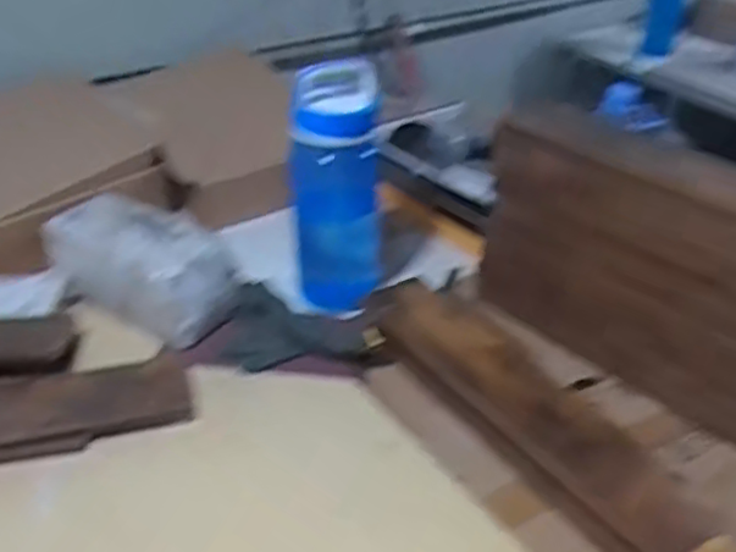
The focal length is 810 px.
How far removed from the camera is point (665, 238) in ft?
2.468

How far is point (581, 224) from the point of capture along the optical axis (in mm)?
842

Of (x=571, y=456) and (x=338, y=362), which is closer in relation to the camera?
(x=571, y=456)

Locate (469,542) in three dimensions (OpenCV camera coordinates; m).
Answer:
(0.085, 0.223, 0.672)

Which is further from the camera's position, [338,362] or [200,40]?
[200,40]

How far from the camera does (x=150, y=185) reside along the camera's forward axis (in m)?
1.092

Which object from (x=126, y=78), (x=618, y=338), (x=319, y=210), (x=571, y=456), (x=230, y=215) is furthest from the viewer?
(x=126, y=78)

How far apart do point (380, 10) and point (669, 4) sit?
0.644 m

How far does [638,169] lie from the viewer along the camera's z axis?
749mm

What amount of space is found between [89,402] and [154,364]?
82mm

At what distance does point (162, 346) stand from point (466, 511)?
38.4 cm

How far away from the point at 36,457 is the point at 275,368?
24.8 cm

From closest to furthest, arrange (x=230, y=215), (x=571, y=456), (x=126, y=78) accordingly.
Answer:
(x=571, y=456) → (x=230, y=215) → (x=126, y=78)

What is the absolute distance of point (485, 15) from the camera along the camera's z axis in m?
1.682

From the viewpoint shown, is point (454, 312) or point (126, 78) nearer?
point (454, 312)

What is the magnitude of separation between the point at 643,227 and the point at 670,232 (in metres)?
0.025

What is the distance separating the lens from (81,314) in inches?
36.41

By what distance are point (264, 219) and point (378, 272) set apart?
0.237 metres

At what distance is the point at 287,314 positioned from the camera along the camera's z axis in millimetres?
889

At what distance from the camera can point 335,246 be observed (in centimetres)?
95.6

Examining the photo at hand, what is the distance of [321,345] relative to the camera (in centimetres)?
88.8

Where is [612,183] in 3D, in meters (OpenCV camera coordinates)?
(0.233, -0.088, 0.765)

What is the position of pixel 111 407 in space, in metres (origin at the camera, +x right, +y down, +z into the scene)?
(-0.252, 0.129, 0.801)
